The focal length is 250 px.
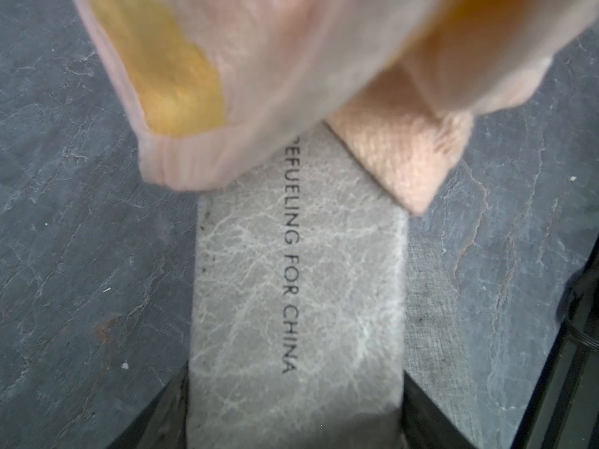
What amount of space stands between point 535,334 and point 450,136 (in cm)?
24.9

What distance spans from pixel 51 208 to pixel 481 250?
369 millimetres

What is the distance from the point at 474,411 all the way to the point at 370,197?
0.173 meters

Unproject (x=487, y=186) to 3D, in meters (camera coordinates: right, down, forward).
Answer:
(0.188, -0.035, 0.258)

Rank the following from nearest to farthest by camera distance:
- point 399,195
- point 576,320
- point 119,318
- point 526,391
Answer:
1. point 399,195
2. point 119,318
3. point 526,391
4. point 576,320

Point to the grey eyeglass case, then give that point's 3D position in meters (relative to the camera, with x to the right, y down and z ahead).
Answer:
(299, 291), at (0.000, 0.019, 0.074)

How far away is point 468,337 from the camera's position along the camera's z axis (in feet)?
0.687

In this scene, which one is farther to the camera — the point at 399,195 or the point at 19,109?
the point at 19,109

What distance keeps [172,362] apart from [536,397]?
281 mm

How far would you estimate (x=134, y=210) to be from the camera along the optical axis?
203 mm

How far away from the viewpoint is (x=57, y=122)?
0.712 ft

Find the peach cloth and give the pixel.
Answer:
[284,78]

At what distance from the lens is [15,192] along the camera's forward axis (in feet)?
0.637

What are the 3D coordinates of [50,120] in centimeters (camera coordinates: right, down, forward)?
(-22.2, -8.7, 21.7)

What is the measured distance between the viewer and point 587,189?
0.899 feet

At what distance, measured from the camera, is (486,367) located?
20.4cm

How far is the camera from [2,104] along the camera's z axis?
215 mm

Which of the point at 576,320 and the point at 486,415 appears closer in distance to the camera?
the point at 486,415

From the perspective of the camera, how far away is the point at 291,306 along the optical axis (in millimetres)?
74
